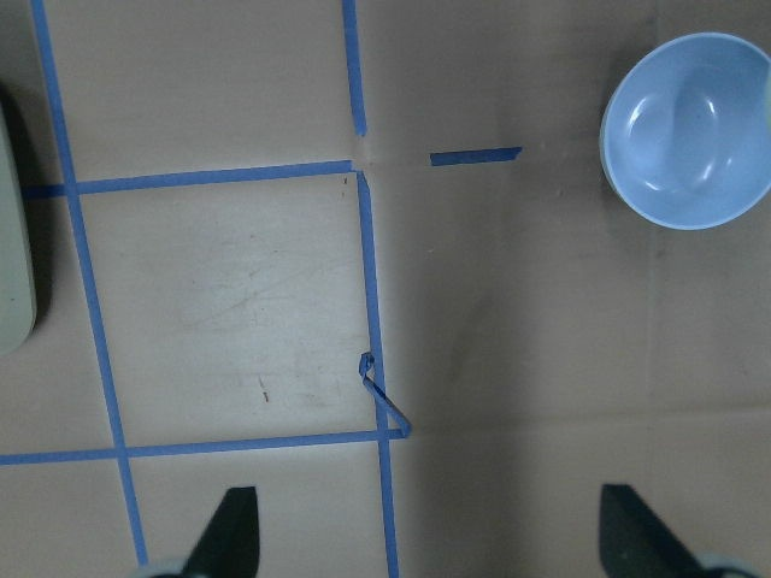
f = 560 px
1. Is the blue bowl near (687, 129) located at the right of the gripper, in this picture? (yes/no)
yes
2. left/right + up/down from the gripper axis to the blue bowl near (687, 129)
right 21.9 cm, up 15.2 cm
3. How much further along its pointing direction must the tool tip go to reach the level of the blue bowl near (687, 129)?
29.7 cm
